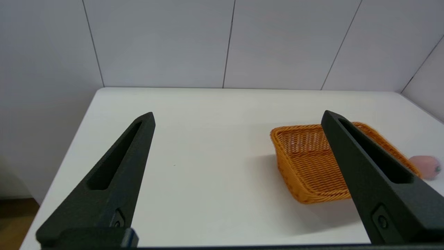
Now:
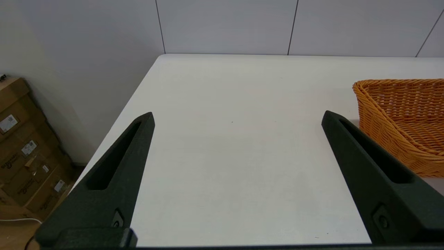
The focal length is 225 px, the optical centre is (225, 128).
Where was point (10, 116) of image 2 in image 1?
out of view
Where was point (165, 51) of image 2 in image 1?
[104, 84]
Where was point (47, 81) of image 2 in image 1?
out of view
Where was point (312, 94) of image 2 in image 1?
[242, 130]
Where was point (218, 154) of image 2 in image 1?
[161, 200]
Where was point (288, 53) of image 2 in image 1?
[223, 86]
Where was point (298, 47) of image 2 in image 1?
[231, 80]
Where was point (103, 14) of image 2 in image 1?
[29, 47]
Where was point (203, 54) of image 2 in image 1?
[143, 87]
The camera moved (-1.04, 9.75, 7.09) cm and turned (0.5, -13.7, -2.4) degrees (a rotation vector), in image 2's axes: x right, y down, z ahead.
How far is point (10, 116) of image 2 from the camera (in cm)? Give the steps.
Same point in image 1: out of view, so can't triangulate
Depth ≈ 83.0 cm
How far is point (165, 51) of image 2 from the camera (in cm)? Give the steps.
Same point in image 1: (104, 84)
Lens distortion: small
Corrected for the turn = (104, 84) rotated by (-0.5, 13.7, 2.4) degrees = (168, 86)
Parallax in y = 86 − 51 = 35 px
Pixels from centre = 86 − 128 = -42 px
Depth = (focal length × move down − pixels from centre × move ahead) ÷ parallax = (225 × 9.75 − (-42) × 7.09) ÷ 35 = (2193.75 − (-297.78)) ÷ 35 = 2491.53 ÷ 35 = 71.2 cm
